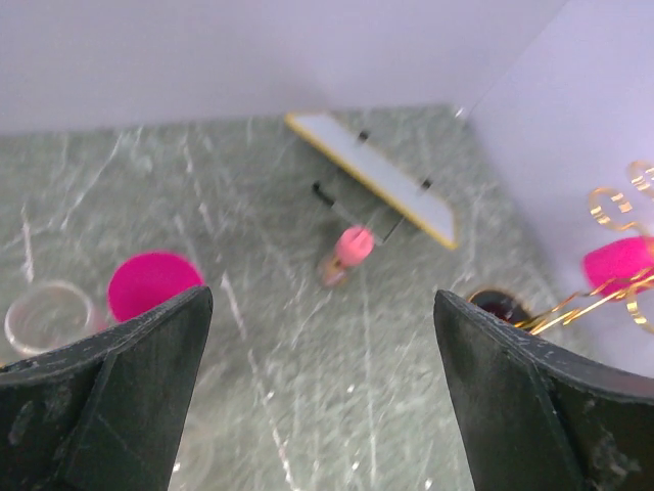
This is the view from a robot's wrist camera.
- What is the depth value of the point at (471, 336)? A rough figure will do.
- Looks like 116 millimeters.
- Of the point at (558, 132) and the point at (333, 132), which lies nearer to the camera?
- The point at (333, 132) is closest.
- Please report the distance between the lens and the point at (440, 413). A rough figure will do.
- Somewhere near 576 millimeters.
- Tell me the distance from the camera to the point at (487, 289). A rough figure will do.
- Roughly 680 millimeters.
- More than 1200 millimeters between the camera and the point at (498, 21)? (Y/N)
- N
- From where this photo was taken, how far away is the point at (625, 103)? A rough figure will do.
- Around 645 millimeters.
